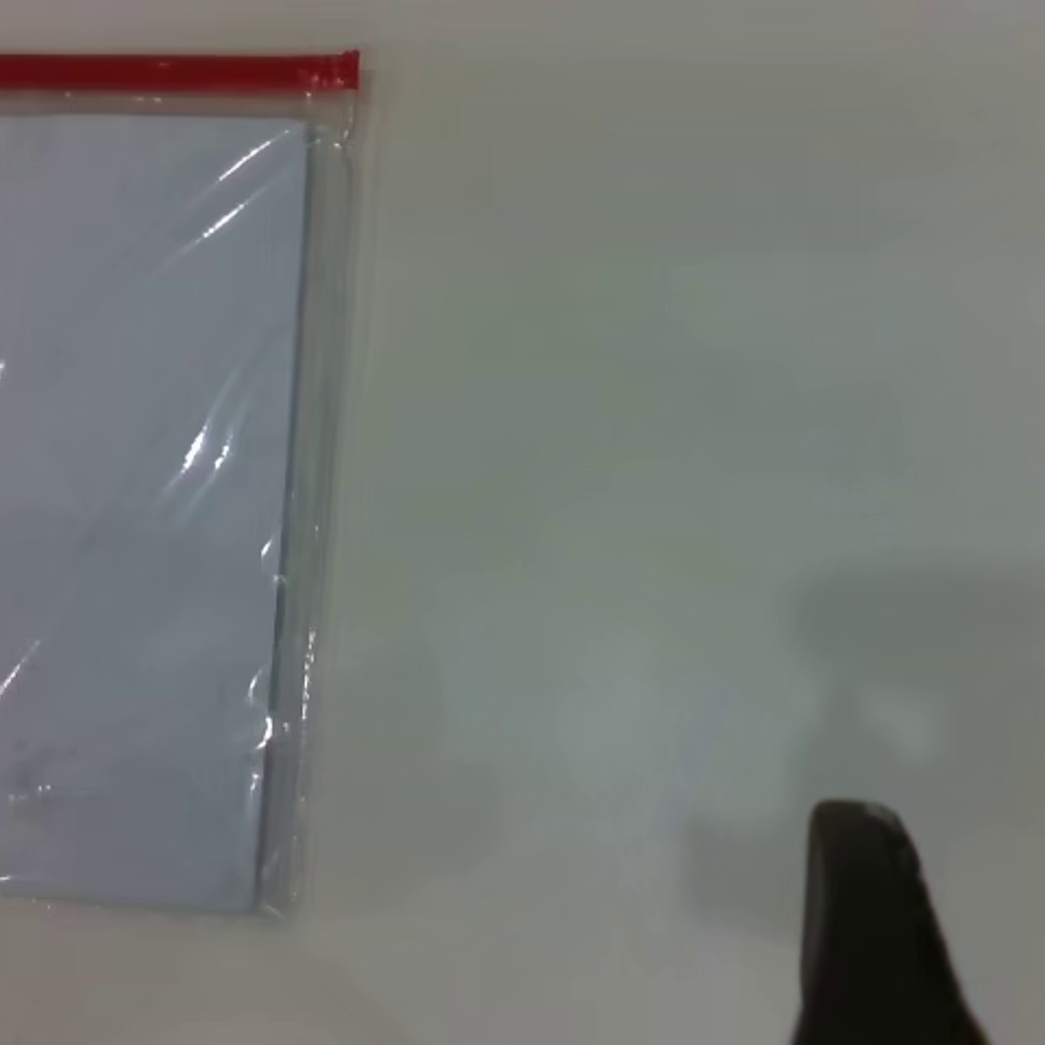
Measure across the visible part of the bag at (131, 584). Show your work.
Actual size ≈ 24.0 cm
Endpoints: (131, 55), (131, 906)
Apparent size = 906 - 55 = 851 px
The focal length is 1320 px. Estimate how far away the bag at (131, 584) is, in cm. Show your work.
Distance from the camera = focal length · actual size / apparent size = 1320 · 24.0 / 851 = 37.2 cm
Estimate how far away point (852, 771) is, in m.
0.349
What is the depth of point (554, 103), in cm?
37.5
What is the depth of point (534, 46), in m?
0.377
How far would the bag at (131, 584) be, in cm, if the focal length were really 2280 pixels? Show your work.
Distance from the camera = focal length · actual size / apparent size = 2280 · 24.0 / 851 = 64.3 cm
